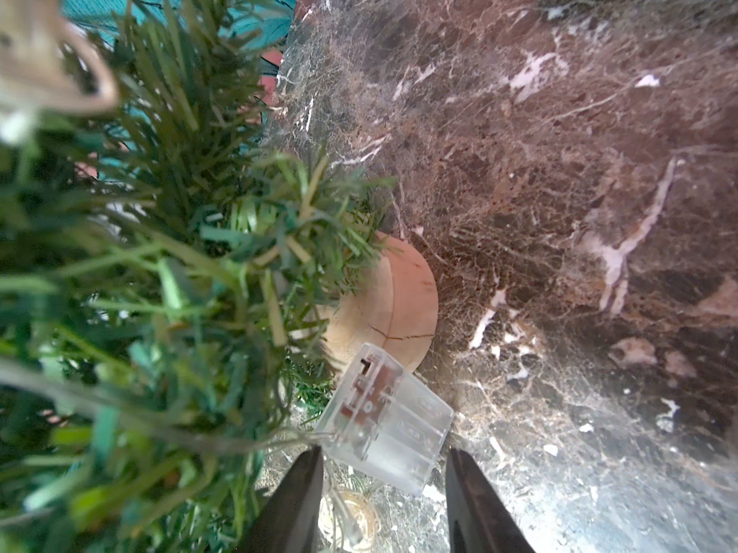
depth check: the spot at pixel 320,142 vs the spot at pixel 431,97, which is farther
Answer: spot at pixel 320,142
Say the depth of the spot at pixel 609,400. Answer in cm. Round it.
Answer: 14
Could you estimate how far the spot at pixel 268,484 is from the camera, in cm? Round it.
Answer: 33
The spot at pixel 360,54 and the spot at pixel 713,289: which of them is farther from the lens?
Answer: spot at pixel 360,54
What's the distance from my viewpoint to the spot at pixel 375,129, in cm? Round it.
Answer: 29
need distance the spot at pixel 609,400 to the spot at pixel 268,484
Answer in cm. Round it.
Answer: 33
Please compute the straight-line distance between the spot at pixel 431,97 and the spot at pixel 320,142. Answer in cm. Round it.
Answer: 15
